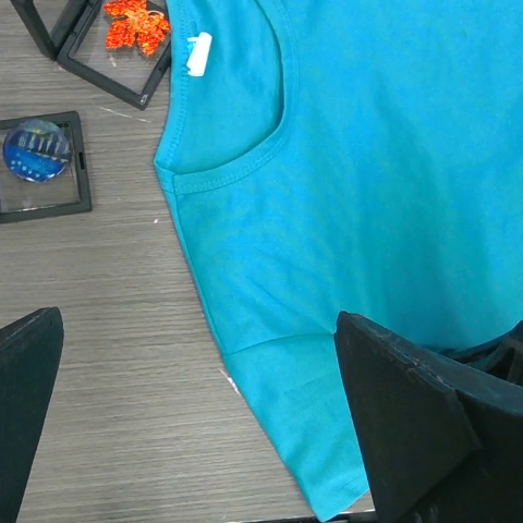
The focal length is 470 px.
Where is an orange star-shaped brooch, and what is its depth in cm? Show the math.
Pixel: (140, 26)
Endpoints: (110, 28), (169, 28)
Size in the image = 169 - 110 = 59 px
Real size: about 4.0 cm
Depth = focal length * real size / size in the image = 470 * 4.0 / 59 = 31.9 cm
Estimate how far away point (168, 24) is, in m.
0.328
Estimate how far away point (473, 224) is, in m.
0.345
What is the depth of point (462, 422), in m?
0.077
